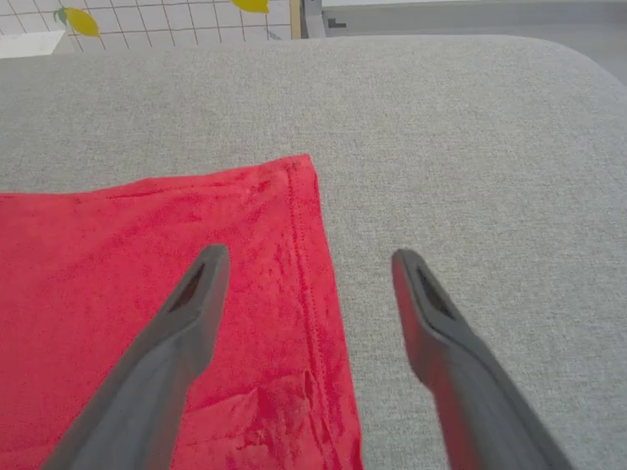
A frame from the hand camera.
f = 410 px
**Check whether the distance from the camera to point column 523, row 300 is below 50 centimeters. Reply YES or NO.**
YES

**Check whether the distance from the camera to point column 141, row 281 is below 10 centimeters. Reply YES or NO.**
NO

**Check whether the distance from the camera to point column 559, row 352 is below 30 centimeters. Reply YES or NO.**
YES

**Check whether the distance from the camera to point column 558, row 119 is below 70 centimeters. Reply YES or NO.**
YES

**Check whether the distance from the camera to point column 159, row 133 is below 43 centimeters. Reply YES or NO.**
YES

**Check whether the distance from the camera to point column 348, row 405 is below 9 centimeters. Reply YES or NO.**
NO

